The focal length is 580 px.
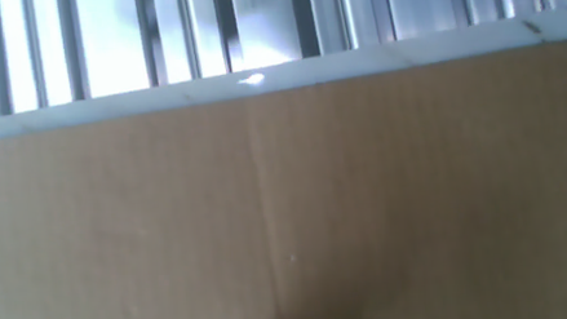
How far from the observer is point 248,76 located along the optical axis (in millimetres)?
290

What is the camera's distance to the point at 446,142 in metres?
0.273

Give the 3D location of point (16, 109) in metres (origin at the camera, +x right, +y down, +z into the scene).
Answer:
(-0.132, -0.025, 0.297)

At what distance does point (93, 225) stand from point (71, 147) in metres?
0.039

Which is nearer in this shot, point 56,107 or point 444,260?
point 444,260

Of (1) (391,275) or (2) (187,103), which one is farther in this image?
(2) (187,103)

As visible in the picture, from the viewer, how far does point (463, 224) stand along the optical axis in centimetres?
26.7

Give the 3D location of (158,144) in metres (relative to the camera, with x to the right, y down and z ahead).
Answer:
(-0.060, -0.007, 0.282)

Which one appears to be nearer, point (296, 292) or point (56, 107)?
point (296, 292)

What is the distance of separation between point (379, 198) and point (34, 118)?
0.565 feet

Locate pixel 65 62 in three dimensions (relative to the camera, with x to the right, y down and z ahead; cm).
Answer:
(-10.9, -4.8, 29.9)

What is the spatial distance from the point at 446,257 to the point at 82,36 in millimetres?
209

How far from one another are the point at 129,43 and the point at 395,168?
146mm

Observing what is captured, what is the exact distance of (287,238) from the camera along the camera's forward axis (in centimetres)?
27.1

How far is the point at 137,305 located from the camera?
27.1cm

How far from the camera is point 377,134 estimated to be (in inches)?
10.87

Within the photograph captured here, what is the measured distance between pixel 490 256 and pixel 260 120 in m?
0.125

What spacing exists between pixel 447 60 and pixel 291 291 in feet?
0.440

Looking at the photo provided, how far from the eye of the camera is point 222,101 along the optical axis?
284mm

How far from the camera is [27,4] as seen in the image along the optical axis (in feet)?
1.002

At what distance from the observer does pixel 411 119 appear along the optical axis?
0.276 meters
